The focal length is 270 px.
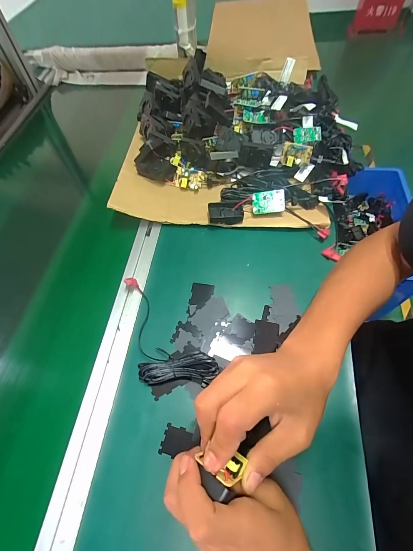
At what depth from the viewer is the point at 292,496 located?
27.5 centimetres

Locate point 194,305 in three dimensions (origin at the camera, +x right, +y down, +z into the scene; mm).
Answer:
(-18, 46, 402)

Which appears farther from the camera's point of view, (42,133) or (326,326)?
(42,133)

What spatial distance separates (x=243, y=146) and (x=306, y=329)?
1.113 feet

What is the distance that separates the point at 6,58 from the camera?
26.83 inches

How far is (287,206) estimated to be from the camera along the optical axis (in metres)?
0.49

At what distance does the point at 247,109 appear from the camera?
54.7 centimetres

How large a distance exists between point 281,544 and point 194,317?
25.2 cm

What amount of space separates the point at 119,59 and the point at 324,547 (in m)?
1.04

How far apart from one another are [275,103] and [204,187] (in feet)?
0.73

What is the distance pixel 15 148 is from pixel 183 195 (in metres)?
0.54

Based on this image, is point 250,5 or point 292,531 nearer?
point 292,531

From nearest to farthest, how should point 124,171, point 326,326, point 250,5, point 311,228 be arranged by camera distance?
point 326,326
point 311,228
point 124,171
point 250,5

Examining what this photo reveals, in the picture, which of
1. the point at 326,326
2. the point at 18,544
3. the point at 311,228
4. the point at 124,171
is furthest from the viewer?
the point at 18,544

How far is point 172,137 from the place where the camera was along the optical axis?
56.8cm

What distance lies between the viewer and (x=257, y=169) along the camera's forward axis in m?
0.53

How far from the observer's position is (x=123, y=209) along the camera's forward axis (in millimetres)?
468

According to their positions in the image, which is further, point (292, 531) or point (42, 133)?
point (42, 133)

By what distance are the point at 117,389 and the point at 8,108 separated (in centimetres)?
77.3

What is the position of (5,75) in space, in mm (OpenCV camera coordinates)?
(-499, -492, 691)

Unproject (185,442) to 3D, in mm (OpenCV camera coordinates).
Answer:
(-25, 197, 309)

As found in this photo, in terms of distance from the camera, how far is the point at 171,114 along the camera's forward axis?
22.57 inches

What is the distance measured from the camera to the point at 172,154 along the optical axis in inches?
21.78
